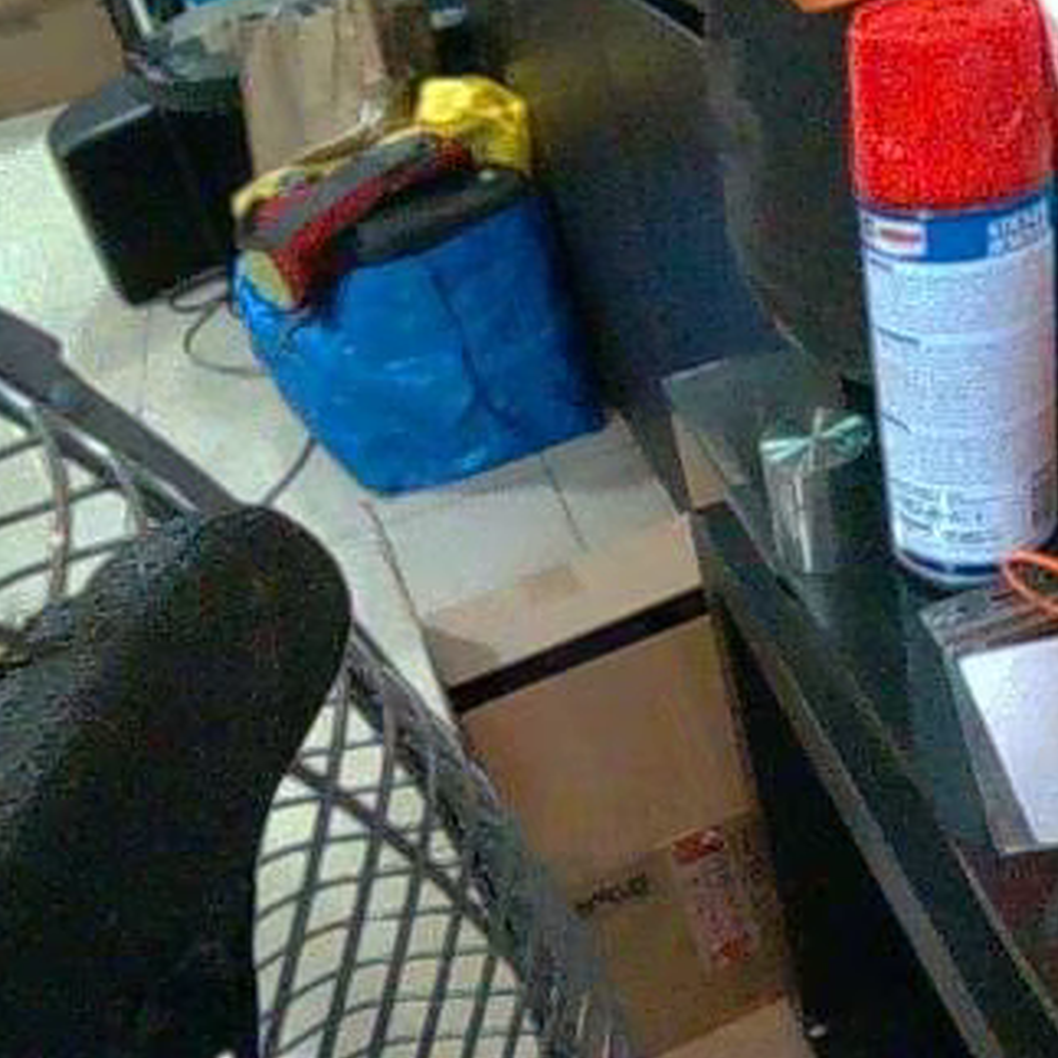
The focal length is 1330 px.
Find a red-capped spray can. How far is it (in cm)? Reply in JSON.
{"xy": [964, 289], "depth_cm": 38.2}
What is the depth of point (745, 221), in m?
0.503
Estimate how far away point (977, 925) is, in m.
0.389
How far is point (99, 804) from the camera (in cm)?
6.9
